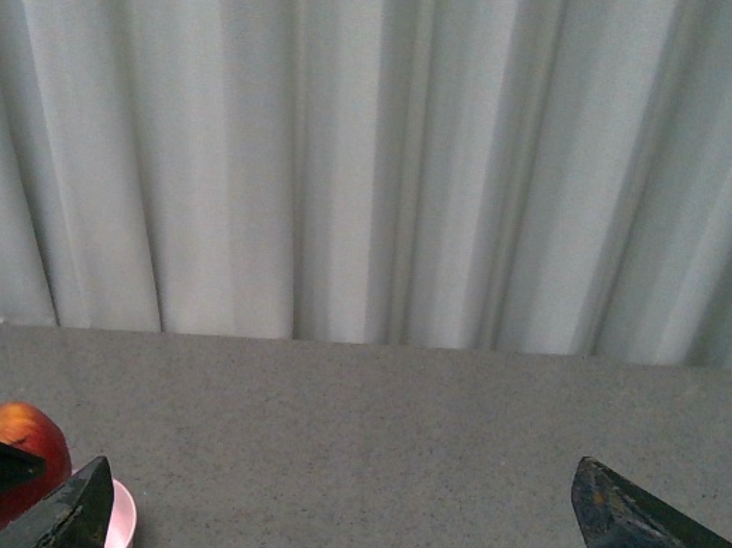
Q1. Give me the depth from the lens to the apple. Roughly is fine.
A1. 34cm.

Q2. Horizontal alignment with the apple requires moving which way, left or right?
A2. Left.

